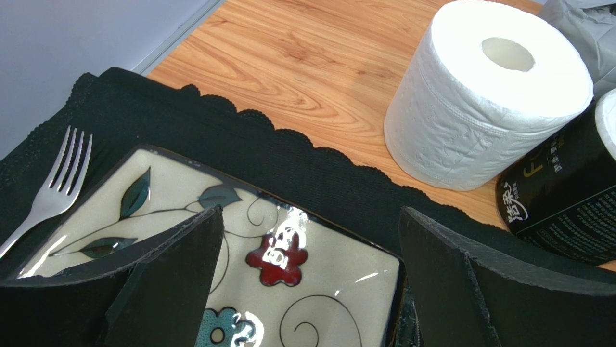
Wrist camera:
[INFO] camera depth of the floral plate at (240,275): 0.20 m
[INFO] the floral plate at (240,275) to pixel (439,163) straight line: 0.17 m
[INFO] pixel (439,163) compared to pixel (228,295), nearer: Pixel (228,295)
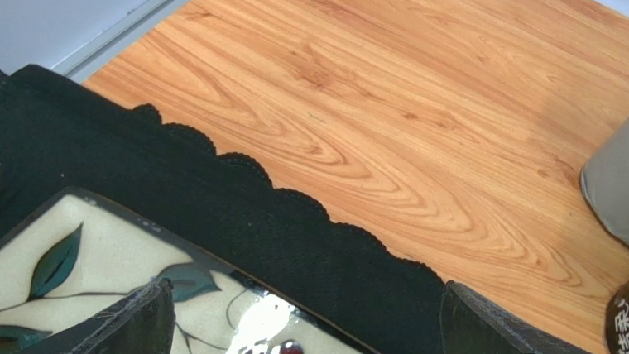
[INFO] camera depth of pixel (363,284): 0.26 m
[INFO] pixel (69,85) to pixel (577,225) straight line: 0.32 m
[INFO] pixel (308,229) compared to pixel (450,11), nearer: Pixel (308,229)
